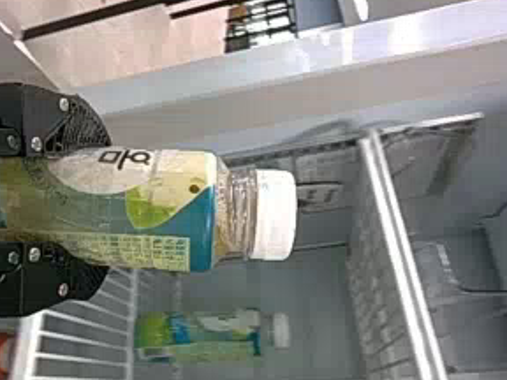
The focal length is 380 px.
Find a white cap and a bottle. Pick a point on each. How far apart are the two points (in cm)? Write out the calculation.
White cap: at (275, 182), depth ~ 16.3 cm
Bottle: at (154, 210), depth ~ 14.8 cm
Gap across the image ~ 5.0 cm
Depth gap = 16.3 - 14.8 = 1.5 cm
Straight-line distance = sqrt(gap across the image**2 + depth gap**2) = sqrt(5.0**2 + 1.5**2) = 5.2 cm
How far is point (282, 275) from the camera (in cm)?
61.7
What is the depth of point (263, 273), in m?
0.624
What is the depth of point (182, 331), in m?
0.431
